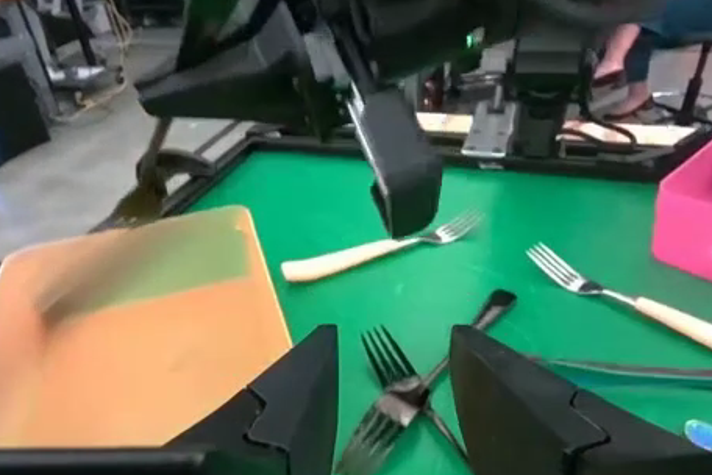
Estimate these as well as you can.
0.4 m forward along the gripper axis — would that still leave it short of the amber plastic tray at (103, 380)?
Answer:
no
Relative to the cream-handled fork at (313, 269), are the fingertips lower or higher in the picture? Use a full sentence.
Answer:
The fingertips are lower in the picture.
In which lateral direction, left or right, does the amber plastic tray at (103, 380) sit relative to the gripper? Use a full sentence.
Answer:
With respect to the fingers, the amber plastic tray at (103, 380) is located on the left.
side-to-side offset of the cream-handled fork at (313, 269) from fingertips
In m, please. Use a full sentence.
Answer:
Compared with the fingertips, the cream-handled fork at (313, 269) sits off to the side by 0.041 m to the left.
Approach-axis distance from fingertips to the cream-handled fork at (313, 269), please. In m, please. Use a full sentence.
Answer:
The approach depth from the fingertips to the cream-handled fork at (313, 269) is about 0.316 m.
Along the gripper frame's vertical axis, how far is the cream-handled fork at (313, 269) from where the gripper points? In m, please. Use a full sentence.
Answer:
In the tool frame, the vertical correction needed to align with the cream-handled fork at (313, 269) is 0.104 m down.
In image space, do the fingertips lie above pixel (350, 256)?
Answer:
No.
